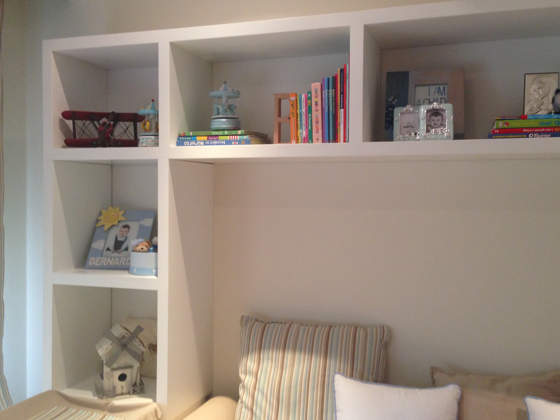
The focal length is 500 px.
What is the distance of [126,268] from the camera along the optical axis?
2076mm

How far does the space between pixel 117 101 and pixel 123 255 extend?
72 centimetres

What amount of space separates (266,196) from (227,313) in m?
0.53

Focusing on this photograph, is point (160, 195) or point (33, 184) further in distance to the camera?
point (33, 184)

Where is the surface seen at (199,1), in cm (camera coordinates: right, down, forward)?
(-35, -90, 215)

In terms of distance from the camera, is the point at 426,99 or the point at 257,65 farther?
the point at 257,65

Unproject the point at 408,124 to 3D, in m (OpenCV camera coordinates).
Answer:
(0.42, -0.28, 1.65)

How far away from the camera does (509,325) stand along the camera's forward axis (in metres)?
1.79

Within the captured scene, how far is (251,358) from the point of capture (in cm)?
193

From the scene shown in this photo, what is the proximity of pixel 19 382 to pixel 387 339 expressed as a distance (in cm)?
180

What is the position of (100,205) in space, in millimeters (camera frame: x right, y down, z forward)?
(-795, -21, 2218)

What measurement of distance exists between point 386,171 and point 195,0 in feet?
3.66

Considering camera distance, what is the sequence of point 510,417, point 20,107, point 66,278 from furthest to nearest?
1. point 20,107
2. point 66,278
3. point 510,417

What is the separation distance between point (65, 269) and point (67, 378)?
456 mm

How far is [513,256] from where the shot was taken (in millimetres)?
1786

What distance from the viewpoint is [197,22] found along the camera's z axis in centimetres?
215

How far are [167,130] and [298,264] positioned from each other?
0.74 m

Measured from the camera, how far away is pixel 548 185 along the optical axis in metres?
1.74

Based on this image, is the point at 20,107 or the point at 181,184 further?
the point at 20,107

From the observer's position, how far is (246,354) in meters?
1.95

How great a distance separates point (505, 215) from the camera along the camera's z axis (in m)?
1.79

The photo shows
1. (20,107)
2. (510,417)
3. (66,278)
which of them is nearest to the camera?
(510,417)

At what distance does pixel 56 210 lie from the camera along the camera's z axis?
197cm
